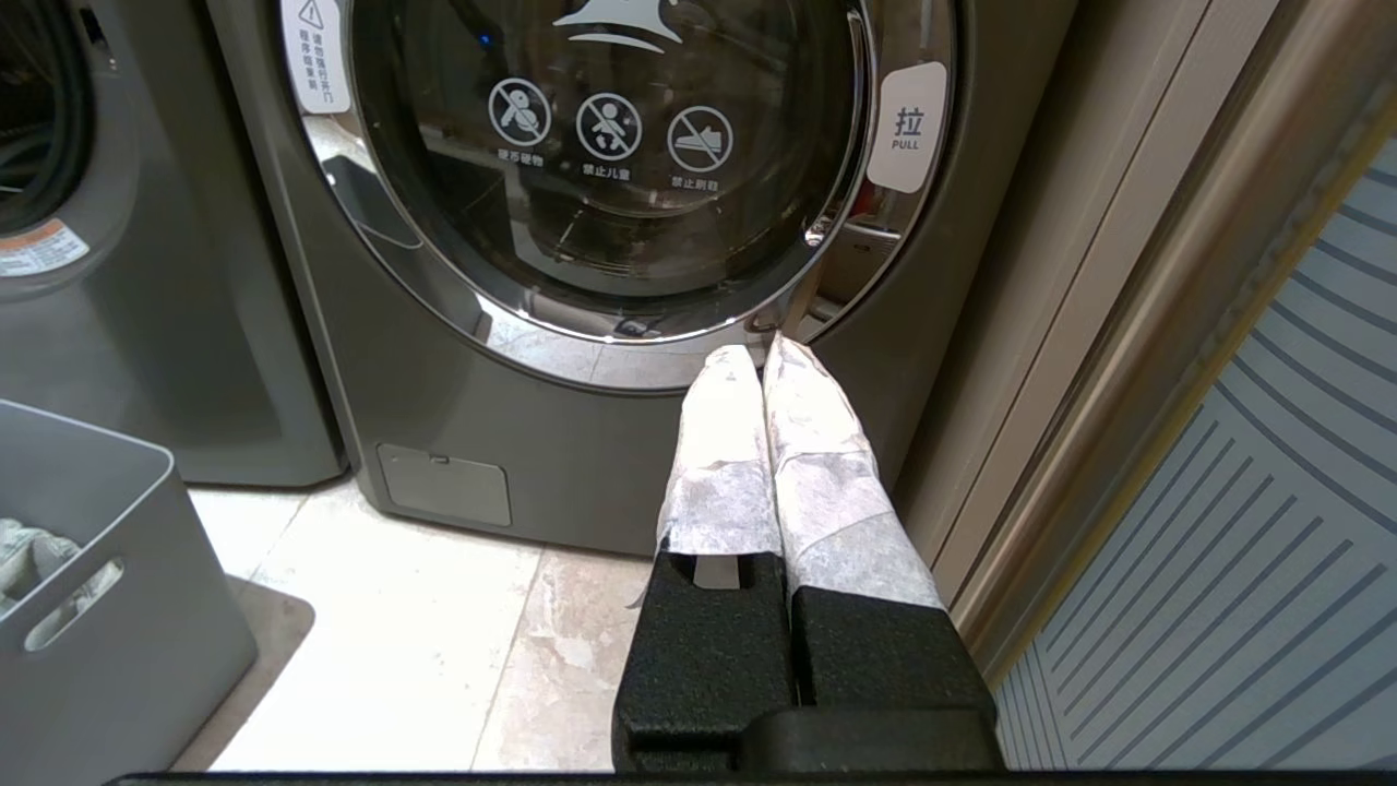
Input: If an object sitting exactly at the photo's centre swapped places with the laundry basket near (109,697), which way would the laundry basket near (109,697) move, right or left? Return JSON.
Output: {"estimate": "right"}
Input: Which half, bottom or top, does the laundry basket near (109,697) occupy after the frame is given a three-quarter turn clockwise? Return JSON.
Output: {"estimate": "bottom"}
